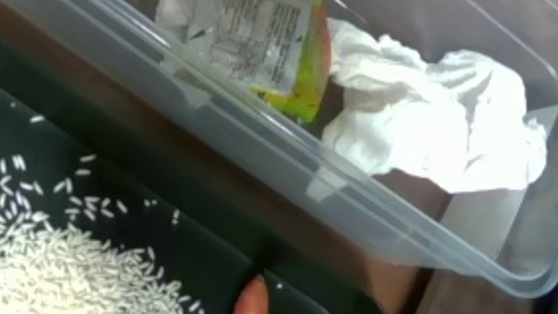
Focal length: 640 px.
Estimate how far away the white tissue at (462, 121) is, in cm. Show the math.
Real size ≈ 9.8 cm
Endpoints: (345, 94), (544, 141)
Size in the image = sqrt((544 - 345)^2 + (141 - 94)^2) = 204 px
Depth = focal length * real size / size in the image = 640 * 9.8 / 204 = 30.7 cm
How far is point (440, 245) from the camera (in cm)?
25.7
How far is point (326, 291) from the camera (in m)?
0.318
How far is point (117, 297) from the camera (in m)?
0.298
